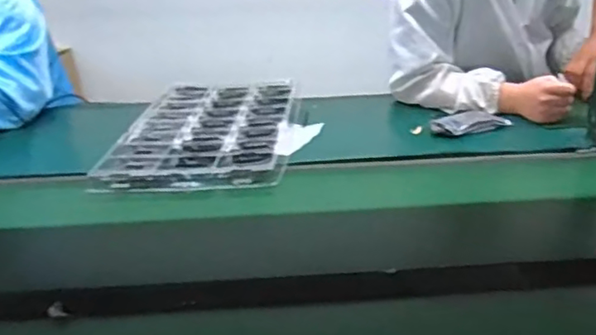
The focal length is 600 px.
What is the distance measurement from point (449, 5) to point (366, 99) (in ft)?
0.905

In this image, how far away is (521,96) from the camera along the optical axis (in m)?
1.124

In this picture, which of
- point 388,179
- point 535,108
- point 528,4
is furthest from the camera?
point 528,4

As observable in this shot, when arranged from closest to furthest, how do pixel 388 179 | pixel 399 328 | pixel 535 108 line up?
pixel 399 328 → pixel 388 179 → pixel 535 108

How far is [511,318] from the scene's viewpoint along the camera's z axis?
0.706 meters

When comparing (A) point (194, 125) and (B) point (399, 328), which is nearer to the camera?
(B) point (399, 328)

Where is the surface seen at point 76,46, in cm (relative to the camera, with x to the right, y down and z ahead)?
(-91.9, -50.9, 267.1)

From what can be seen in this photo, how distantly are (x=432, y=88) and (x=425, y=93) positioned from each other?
0.017 meters

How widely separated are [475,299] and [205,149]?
22.93 inches

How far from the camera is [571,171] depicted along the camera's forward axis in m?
0.984

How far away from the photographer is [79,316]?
73.9cm

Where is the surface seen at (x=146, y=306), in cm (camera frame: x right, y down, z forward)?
(-17.8, 16.6, 73.9)

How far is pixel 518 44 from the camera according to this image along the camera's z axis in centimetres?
129.9

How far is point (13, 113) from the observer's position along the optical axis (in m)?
1.281

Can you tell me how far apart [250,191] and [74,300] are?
32.5 cm

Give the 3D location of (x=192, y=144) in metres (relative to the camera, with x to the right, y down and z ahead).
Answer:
(-0.190, -0.042, 1.132)

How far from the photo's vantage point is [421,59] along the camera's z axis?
119.6 cm

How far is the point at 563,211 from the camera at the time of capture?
1.146 metres

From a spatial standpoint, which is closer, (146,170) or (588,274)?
(588,274)

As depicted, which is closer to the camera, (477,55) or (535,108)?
(535,108)

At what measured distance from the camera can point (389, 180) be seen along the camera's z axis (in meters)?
1.000

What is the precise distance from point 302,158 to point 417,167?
0.201 metres

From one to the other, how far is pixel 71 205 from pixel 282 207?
0.332 m
